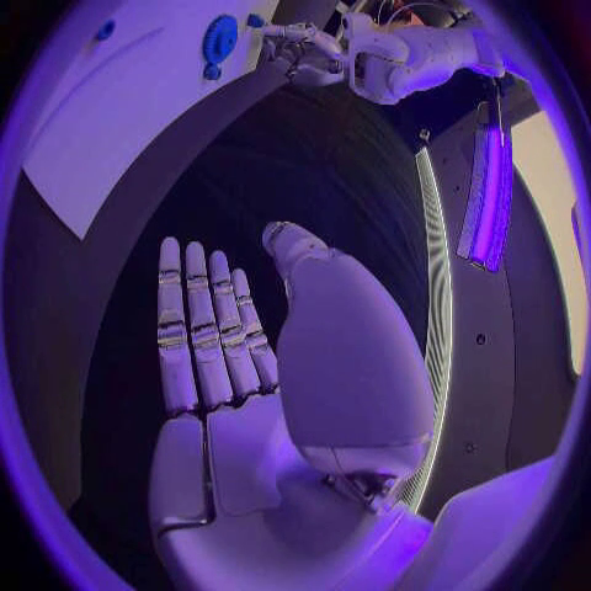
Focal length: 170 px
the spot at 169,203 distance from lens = 24.4 cm
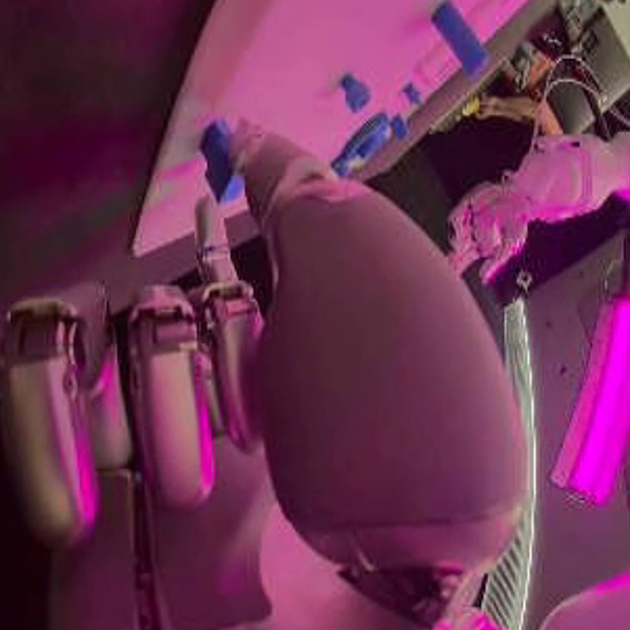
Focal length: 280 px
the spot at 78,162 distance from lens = 7.2 cm
